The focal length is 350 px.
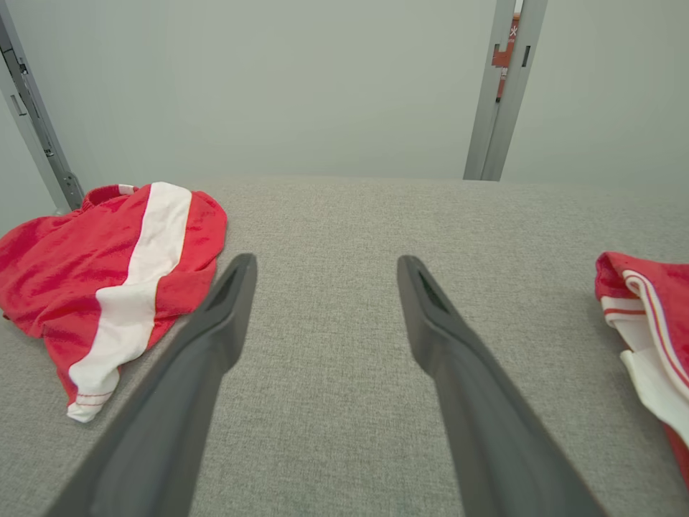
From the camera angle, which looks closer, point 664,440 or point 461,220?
point 664,440

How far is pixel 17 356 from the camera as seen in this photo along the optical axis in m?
0.226

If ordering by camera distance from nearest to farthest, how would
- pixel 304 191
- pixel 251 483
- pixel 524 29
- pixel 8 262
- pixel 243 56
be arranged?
pixel 251 483 < pixel 8 262 < pixel 304 191 < pixel 524 29 < pixel 243 56

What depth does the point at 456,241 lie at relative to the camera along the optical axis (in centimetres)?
32.9

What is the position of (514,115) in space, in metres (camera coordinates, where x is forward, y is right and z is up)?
(0.689, 0.326, 0.276)

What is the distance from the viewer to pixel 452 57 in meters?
0.636

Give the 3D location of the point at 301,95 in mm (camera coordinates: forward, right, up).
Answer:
(691, -86, 331)

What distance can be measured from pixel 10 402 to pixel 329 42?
685 mm

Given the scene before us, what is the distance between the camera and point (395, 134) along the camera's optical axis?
72.5 centimetres

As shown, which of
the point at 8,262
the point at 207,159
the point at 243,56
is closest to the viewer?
the point at 8,262

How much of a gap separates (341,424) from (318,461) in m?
0.022

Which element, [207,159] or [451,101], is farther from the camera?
[207,159]

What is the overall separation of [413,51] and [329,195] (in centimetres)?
40.0

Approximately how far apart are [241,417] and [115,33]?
81.1 cm

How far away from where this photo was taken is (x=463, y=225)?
1.161 ft

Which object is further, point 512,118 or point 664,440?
point 512,118

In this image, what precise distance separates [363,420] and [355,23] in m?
0.661

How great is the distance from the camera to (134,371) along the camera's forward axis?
21.7 cm

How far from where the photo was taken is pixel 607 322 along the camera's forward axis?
0.760 ft

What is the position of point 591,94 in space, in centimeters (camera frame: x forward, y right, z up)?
(65.3, 45.1, 30.0)

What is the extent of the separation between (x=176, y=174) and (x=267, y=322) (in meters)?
0.711

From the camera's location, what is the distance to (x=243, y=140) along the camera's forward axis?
2.473 ft

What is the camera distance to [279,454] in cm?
18.4
